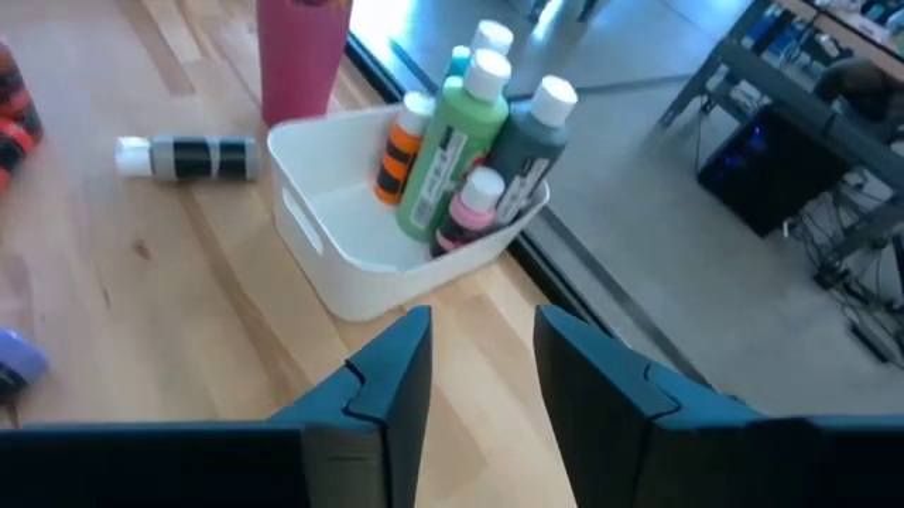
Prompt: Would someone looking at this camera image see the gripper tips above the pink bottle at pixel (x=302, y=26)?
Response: no

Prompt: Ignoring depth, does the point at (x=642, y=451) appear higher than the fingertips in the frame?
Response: no

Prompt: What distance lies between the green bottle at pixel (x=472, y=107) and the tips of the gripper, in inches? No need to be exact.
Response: 9in

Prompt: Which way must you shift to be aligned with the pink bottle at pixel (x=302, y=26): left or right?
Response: left

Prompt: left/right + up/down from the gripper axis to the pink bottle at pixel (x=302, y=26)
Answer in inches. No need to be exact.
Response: 5in left / 4in up

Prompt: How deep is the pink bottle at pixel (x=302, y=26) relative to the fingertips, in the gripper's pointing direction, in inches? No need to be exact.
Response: 12in

